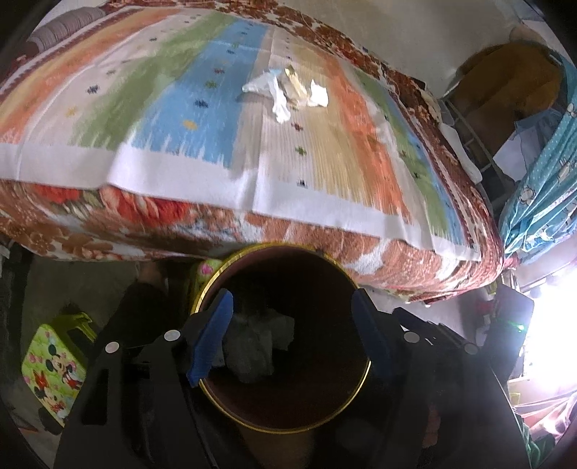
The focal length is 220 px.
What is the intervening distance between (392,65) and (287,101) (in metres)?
1.19

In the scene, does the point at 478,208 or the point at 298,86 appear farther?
the point at 478,208

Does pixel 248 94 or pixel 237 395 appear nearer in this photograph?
pixel 237 395

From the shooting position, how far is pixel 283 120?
29.3 cm

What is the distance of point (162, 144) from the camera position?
0.623 feet

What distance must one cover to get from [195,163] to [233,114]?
0.11 m

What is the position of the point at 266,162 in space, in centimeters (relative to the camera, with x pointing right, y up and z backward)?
(-2.9, 8.8, -24.3)

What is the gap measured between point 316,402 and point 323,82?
0.65 metres

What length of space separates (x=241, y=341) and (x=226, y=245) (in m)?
0.22

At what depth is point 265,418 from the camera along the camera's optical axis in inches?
7.95

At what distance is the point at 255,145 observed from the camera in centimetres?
24.8

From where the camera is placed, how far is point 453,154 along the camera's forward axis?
84.3 cm

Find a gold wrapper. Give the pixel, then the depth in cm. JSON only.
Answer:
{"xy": [294, 82], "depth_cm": 30.1}

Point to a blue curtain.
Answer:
[541, 180]

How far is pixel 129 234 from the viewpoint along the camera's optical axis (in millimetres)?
231

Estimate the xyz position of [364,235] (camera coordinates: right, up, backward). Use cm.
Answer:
(10.1, 0.4, -29.6)

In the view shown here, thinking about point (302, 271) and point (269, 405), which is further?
point (302, 271)

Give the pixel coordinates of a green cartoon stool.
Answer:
(50, 368)

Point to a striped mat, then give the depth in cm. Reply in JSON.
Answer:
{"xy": [217, 126], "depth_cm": 23.8}

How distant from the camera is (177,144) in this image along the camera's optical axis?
0.20m

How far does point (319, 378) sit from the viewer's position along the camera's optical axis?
1.025 feet
